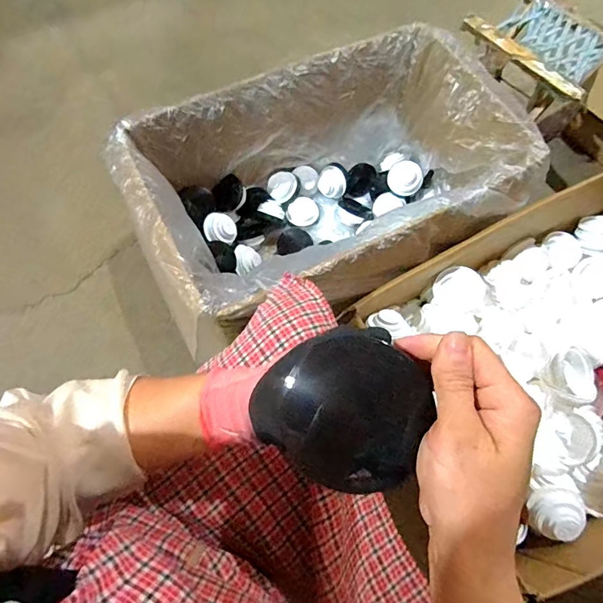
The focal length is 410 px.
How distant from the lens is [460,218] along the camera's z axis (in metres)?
0.70

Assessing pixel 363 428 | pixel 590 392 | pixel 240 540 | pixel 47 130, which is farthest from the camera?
pixel 47 130

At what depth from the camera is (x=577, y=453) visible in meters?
0.65

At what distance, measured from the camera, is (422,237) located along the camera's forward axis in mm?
681

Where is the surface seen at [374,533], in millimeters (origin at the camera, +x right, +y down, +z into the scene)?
(80, 253, 445)

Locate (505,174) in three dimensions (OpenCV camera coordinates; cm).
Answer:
(35.1, -21.8, 70.2)

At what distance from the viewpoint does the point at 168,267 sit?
0.62m

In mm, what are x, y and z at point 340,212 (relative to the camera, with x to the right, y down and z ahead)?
(101, -233, 1059)

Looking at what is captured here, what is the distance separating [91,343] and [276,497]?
696 mm

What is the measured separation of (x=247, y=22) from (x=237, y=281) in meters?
1.15

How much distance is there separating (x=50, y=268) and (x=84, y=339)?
0.710 ft

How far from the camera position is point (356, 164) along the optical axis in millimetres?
1043

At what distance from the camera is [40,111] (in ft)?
3.94

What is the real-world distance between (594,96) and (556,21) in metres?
0.20

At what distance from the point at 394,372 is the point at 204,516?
9.99 inches

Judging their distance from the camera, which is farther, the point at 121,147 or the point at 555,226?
the point at 555,226

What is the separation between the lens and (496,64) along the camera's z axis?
960 millimetres

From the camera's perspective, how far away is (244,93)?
785 millimetres

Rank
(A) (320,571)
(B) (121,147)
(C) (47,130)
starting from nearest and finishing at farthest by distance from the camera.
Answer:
(A) (320,571) < (B) (121,147) < (C) (47,130)

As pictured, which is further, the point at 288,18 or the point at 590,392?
the point at 288,18

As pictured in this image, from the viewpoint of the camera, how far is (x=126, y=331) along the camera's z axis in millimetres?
945

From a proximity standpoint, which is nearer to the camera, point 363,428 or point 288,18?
point 363,428

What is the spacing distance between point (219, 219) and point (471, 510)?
0.81 metres
